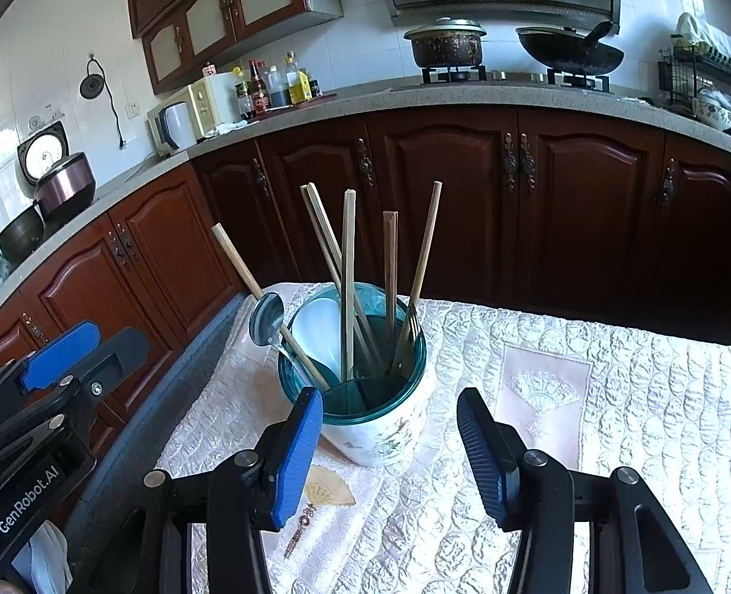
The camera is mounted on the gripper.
1. Would you say the surface at (x=155, y=85) is behind the surface at (x=417, y=532), depth-wise, from the camera's view?
Yes.
2. If I'm looking through this camera, how far away is the surface at (x=413, y=491) (centimeters)? Tell me briefly.
Approximately 25.8cm.
3. Please tell me the depth of the surface at (x=354, y=180) as seen from the camera. (in centimeters) Tell me briefly.
Looks like 93.5cm.
4. What is the distance between the surface at (x=250, y=172) and the surface at (x=413, y=491), measured point to point (centimeters)? Tell me briefly.
Close to 111.1cm.
5. Estimate the camera's range to the surface at (x=561, y=71). (in centimeters) Tell me briefly.
It's roughly 68.2cm from the lens.
6. Tell me if the surface at (x=212, y=556) is nearer to the camera than 2cm.
No.
7. What's the distance to the surface at (x=250, y=172) from the camera position (centimeters)? Tell me briefly.
Around 105.3cm.
